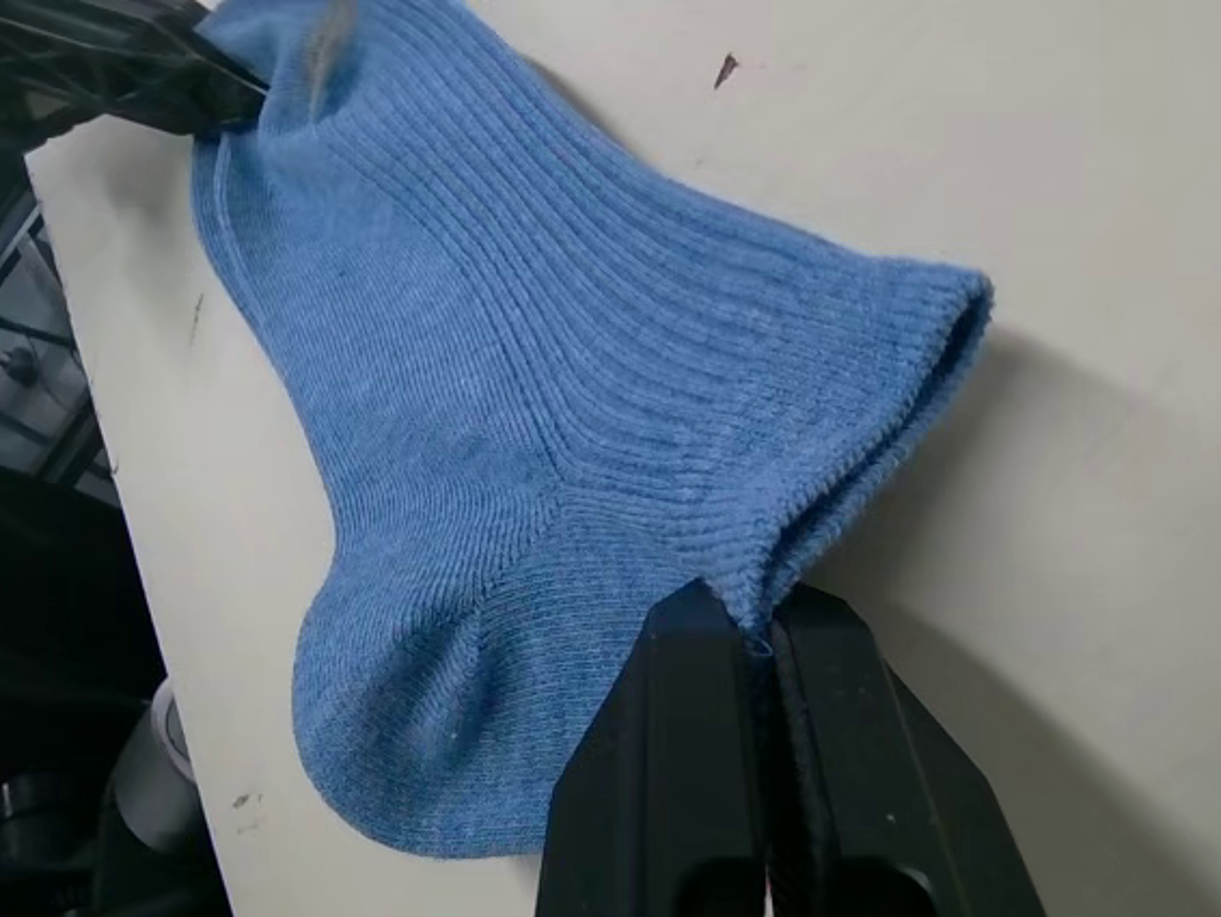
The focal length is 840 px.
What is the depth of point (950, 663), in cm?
9.5
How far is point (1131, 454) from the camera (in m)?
0.092
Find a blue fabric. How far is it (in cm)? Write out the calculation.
Pixel: (590, 387)
Edges: (300, 751), (613, 145)
Apparent size = sqrt((613 - 300)^2 + (751 - 145)^2) = 682 px
Real size ≈ 10.6 cm
Depth = focal length * real size / apparent size = 840 * 10.6 / 682 = 13.1 cm
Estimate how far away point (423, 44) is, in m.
0.171
